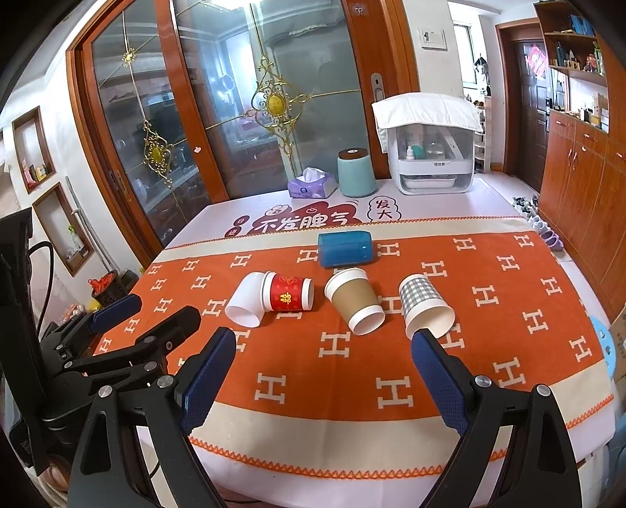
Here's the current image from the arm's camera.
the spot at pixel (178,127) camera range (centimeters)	81
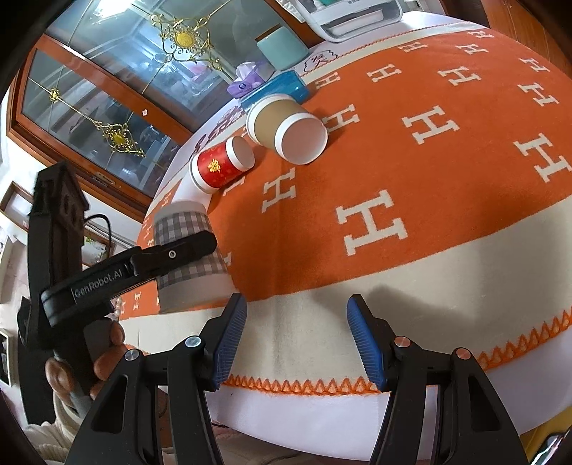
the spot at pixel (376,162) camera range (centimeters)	17
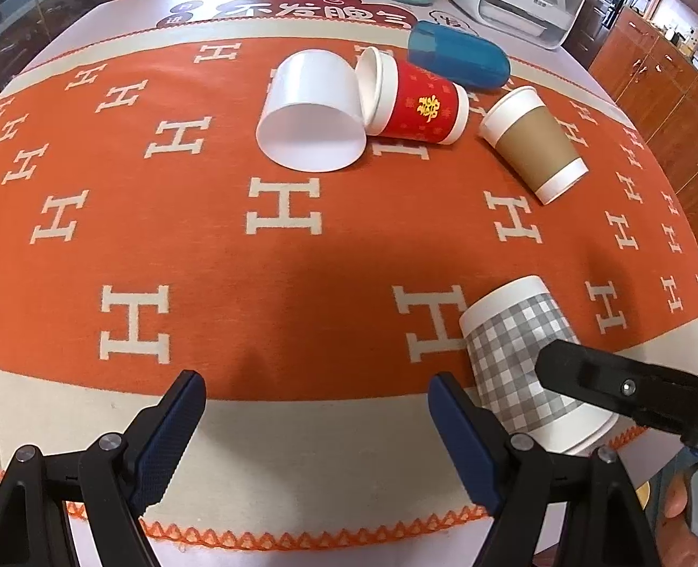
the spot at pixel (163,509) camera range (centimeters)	12
